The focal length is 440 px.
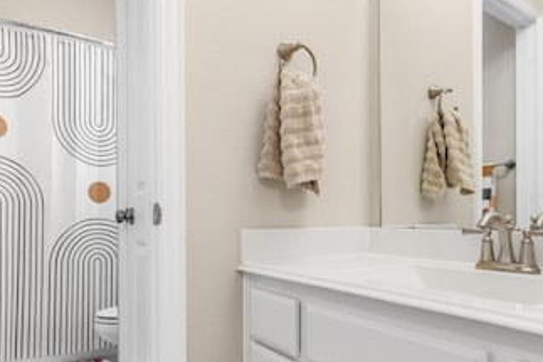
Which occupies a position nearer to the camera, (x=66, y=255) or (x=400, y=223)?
(x=400, y=223)

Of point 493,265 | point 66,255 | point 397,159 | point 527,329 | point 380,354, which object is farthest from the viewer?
point 66,255

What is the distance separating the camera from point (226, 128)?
4.24 ft

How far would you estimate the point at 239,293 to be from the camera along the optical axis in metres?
1.28

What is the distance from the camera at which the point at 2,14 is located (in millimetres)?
3080

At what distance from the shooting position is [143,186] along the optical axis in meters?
1.55

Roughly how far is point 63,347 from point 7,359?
28 centimetres

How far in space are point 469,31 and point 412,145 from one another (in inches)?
14.8

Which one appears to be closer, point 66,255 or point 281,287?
point 281,287

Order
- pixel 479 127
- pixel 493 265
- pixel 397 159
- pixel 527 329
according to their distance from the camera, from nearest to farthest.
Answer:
pixel 527 329
pixel 493 265
pixel 479 127
pixel 397 159

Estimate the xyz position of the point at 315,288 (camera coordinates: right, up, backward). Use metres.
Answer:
(0.10, -0.25, -0.99)

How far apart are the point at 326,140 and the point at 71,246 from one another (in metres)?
1.90

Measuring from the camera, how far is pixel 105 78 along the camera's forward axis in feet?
9.29

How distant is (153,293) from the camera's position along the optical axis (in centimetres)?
117

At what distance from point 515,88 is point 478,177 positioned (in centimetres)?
25

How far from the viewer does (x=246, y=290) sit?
4.14ft

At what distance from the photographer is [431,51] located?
1.45 metres

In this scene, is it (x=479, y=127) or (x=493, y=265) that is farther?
(x=479, y=127)

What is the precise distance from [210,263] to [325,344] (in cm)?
43

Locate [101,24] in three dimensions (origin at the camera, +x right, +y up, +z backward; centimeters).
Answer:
(-125, 114, -343)

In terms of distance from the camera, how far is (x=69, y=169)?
2.70m

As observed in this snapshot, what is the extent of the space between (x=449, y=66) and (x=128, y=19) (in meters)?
1.21

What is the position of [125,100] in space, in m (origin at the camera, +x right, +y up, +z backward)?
(-0.58, 0.31, -1.81)
